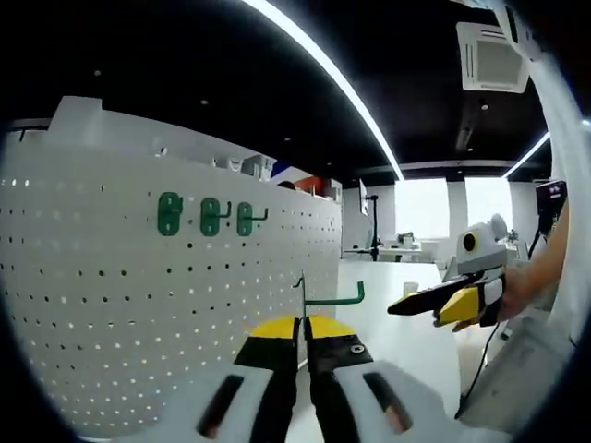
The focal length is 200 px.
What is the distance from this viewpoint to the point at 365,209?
213.3 centimetres

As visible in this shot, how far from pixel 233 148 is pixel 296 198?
3160mm

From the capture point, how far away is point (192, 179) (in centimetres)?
18.8

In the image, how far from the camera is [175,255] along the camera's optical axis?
174 millimetres

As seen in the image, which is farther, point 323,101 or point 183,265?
point 323,101

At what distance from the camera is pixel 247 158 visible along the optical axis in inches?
116.81

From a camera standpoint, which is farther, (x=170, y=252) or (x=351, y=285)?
(x=351, y=285)

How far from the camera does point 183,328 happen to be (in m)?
0.171

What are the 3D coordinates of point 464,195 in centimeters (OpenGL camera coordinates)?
(481.9, 87.4, -407.9)

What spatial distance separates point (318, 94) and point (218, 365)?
9.411ft

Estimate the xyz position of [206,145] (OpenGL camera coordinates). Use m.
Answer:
(-1.416, 1.231, -2.594)

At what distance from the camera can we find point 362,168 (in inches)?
183.60

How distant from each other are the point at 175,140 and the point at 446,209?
6.248m

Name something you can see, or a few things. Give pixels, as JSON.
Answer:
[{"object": "green L-shaped metal hook", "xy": [335, 301]}, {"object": "white perforated mounting panel", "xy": [111, 304]}]

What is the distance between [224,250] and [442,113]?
363.9cm

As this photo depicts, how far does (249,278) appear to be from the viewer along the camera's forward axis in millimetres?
256

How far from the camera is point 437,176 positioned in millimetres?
4465

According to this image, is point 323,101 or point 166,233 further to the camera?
point 323,101
